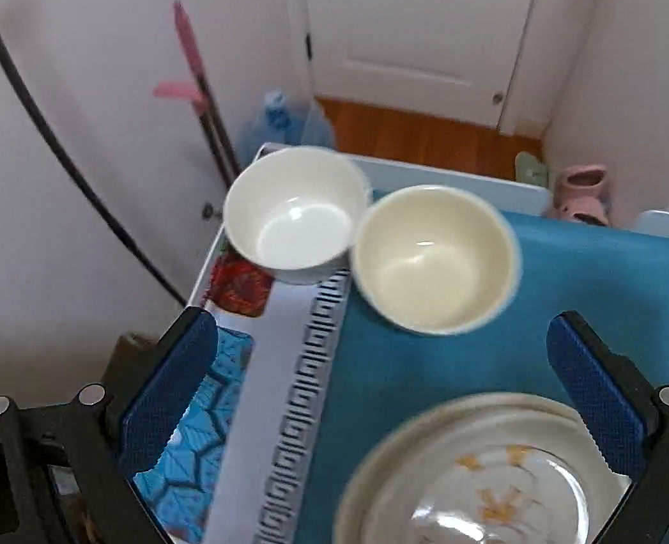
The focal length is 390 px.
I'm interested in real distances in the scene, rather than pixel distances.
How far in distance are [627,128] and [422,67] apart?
0.593 metres

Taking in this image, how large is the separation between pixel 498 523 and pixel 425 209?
0.211m

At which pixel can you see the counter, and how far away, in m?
(435, 365), 0.253 m

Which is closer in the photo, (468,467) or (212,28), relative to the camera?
(468,467)

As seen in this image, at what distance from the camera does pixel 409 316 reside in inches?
9.65

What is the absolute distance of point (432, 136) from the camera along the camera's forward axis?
1.157m

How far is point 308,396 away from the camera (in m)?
0.253

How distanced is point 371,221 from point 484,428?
0.143m

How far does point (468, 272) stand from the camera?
10.19 inches

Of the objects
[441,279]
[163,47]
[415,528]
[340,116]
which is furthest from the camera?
[340,116]

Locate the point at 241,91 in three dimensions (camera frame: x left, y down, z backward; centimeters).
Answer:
(21.9, -39.5, -79.7)

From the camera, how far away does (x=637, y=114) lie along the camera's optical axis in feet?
1.701

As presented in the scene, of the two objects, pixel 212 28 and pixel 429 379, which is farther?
pixel 212 28

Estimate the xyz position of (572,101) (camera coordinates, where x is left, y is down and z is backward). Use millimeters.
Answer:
(-632, -441, -835)

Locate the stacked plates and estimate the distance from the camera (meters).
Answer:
[486, 519], 0.194 meters

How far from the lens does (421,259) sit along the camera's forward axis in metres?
0.269

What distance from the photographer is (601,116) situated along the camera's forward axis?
2.207 ft

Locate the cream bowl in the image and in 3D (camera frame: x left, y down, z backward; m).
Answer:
[435,257], at (-0.070, -0.010, -0.268)

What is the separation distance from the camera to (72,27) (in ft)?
1.101

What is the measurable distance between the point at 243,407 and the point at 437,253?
0.562ft
